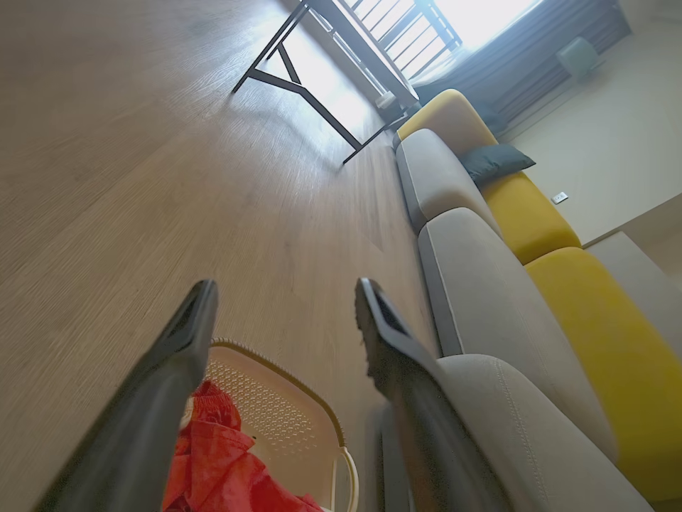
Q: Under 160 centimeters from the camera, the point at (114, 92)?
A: yes
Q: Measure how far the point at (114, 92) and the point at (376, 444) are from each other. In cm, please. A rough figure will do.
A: about 107 centimeters
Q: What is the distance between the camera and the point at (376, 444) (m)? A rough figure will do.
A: about 0.84 meters
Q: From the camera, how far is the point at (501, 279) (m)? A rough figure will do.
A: about 1.39 meters
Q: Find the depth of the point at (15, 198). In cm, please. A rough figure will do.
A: about 49 centimeters
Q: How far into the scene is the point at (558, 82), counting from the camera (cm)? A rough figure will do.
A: about 354 centimeters
